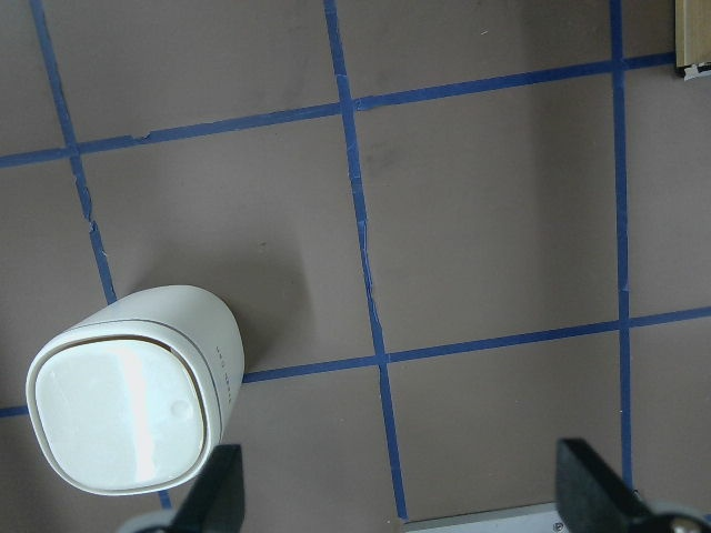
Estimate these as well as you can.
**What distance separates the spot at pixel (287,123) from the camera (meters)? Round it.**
0.45 m.

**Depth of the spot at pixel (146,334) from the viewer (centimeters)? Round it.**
35 cm.

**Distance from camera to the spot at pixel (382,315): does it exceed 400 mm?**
Yes.

